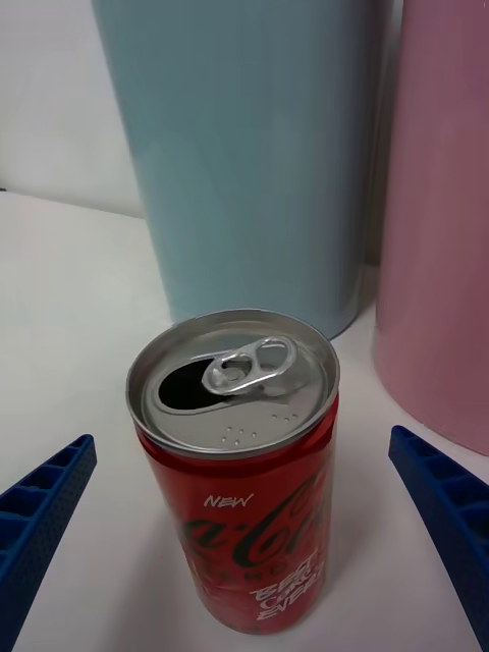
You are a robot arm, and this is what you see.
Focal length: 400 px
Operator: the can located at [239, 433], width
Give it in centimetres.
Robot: about 4.7 centimetres
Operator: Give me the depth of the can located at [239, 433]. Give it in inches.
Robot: about 3.3 inches
